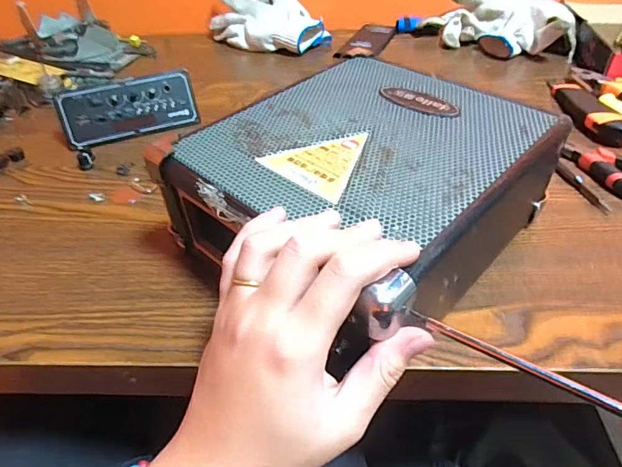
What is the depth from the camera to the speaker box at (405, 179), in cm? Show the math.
Edge pixels: (181, 138), (527, 226)
True span across the view ≈ 27.3 cm
Apparent span = √((527 - 181)² + (226 - 138)²) = 357 px
Focal length ≈ 440 px
Distance from the camera = focal length · true span / apparent span = 440 · 27.3 / 357 = 33.6 cm
